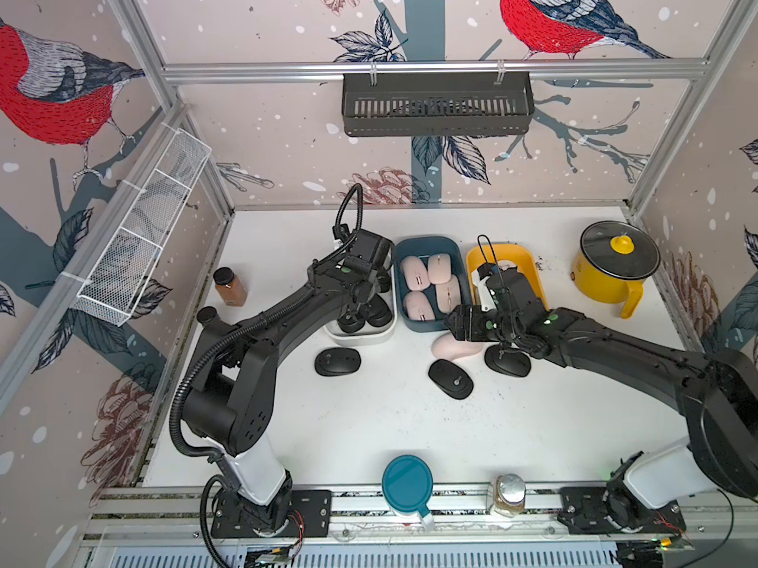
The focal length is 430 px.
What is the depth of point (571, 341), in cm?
60.0
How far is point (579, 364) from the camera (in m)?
0.604
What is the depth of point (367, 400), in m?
0.882
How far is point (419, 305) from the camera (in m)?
0.982
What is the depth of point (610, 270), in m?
0.936
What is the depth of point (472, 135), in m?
1.122
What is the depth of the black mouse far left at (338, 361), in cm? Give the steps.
Opposite edges: (315, 361), (361, 361)
Real size: about 9.7 cm
Size in pixels = 361 - 315 = 46 px
Distance = focal length * real size / size in pixels = 430 * 9.7 / 46 = 90.7 cm
